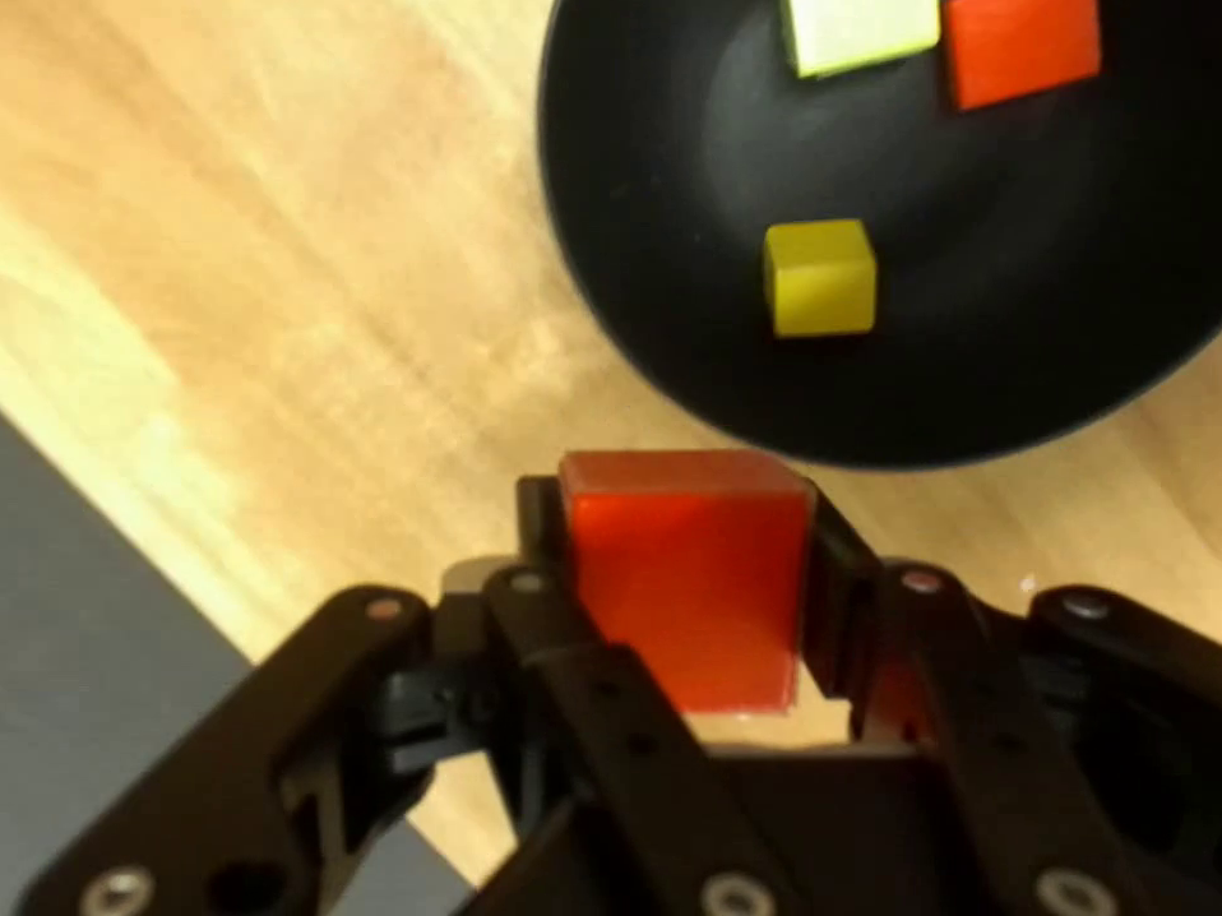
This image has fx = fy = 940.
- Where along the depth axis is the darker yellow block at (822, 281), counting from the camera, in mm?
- 266 mm
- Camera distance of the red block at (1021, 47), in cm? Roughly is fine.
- 24 cm
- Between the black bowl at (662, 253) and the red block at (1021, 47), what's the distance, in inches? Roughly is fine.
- 4 in
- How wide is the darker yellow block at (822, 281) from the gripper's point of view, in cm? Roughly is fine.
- 3 cm
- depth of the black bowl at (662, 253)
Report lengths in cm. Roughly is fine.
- 27 cm
